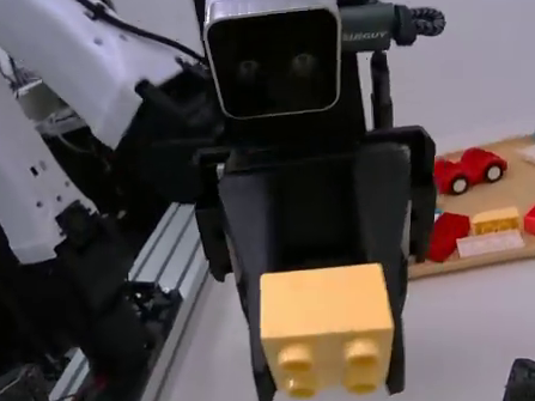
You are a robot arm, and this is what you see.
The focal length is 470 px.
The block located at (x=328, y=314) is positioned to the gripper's right.
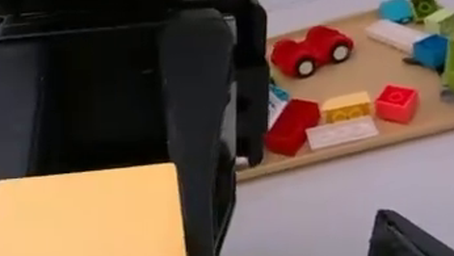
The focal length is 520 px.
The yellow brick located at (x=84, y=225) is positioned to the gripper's left.
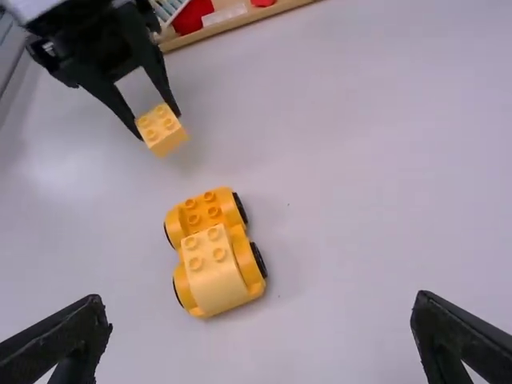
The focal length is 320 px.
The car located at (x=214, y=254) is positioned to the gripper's left.
